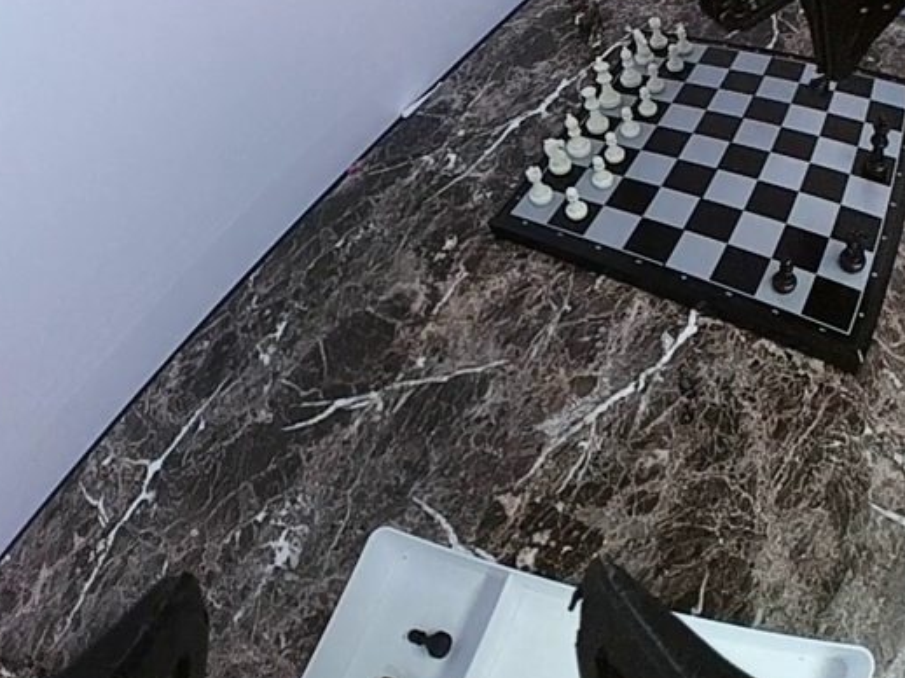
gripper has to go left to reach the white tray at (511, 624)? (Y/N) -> N
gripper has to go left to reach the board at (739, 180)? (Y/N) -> N
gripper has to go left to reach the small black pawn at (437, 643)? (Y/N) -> N
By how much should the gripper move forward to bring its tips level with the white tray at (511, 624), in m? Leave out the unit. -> 0.118
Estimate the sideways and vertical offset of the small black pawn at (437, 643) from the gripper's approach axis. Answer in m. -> 0.028 right, then 0.196 down
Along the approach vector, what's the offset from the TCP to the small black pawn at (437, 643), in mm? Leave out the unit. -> 114
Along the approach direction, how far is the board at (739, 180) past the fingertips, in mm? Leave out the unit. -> 299
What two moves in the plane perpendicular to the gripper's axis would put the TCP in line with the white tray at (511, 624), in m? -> 0.066 right, then 0.187 down
